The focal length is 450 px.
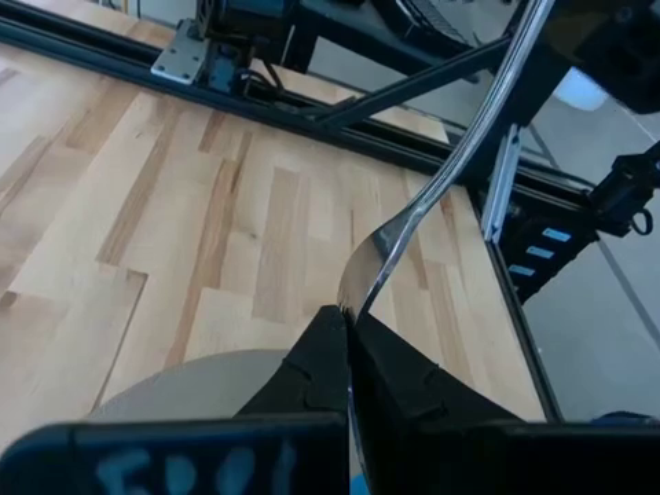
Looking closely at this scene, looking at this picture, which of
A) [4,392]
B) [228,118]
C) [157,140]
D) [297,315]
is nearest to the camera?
[4,392]

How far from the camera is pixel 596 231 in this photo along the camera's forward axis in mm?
688

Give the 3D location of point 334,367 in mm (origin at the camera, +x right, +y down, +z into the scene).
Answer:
(1, 20, 74)

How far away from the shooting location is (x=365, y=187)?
0.55m

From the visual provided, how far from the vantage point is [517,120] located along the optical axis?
1.868ft

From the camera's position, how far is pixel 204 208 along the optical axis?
42.8 cm

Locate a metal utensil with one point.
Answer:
(459, 153)

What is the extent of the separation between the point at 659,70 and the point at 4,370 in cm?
37.0

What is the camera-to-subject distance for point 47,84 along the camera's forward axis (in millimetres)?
470

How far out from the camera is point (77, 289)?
0.32 meters

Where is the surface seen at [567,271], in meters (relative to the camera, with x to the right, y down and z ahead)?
(1.118, 0.114, 2.138)

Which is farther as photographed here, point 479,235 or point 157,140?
point 479,235

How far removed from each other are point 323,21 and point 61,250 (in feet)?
2.07

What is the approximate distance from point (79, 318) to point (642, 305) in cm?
251.3

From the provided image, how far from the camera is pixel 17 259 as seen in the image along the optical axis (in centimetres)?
32.1

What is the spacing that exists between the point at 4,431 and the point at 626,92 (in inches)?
13.89

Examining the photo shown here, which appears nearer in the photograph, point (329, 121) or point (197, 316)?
point (197, 316)

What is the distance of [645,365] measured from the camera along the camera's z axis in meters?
1.86
